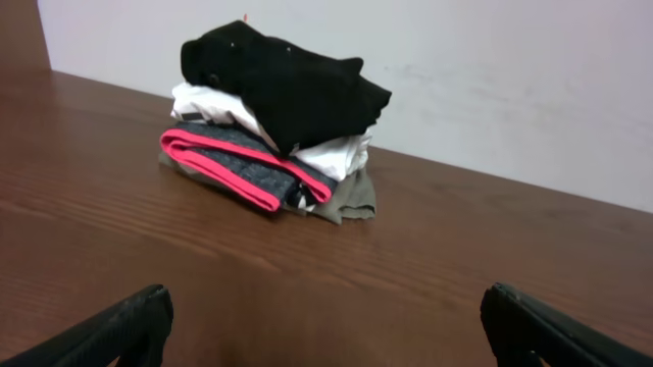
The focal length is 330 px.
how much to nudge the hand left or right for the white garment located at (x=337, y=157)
right by 0.9 cm
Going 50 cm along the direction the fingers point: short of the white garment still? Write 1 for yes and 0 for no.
0
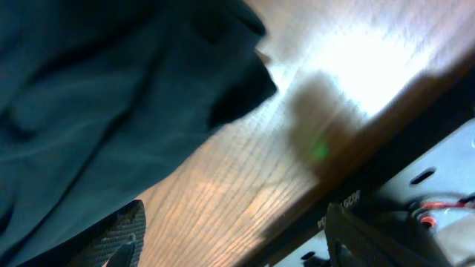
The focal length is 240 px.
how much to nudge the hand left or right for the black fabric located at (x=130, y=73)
left by 6.4 cm
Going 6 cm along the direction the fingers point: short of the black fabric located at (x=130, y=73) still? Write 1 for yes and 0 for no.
1
